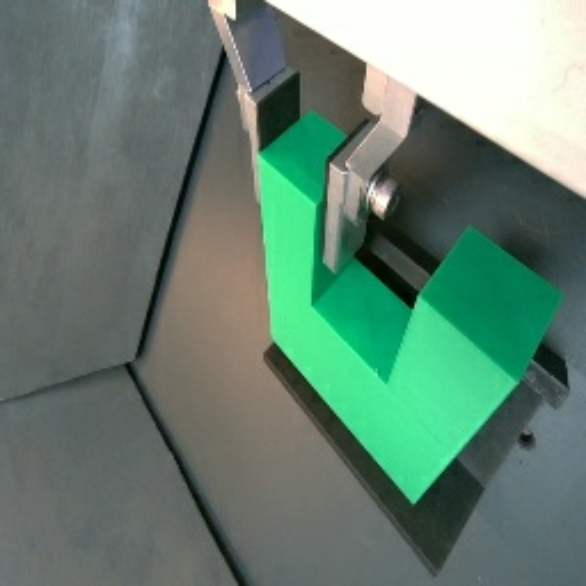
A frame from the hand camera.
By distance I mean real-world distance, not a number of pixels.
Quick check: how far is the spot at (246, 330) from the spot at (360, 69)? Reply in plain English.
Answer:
Looks like 0.156 meters.
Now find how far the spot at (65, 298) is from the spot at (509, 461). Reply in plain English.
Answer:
Approximately 0.359 meters.
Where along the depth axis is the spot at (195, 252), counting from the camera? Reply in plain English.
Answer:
Estimated at 0.307 meters.
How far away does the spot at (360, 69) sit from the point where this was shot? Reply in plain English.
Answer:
It's roughly 0.214 meters from the lens.
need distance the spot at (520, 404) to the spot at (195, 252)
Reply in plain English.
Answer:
I get 0.244 meters.
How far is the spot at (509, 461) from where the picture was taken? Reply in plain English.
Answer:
The depth is 0.171 meters.
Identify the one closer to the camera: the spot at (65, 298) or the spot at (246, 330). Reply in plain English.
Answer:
The spot at (246, 330), I think.
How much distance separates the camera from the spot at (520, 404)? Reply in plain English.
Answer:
The depth is 0.163 meters.
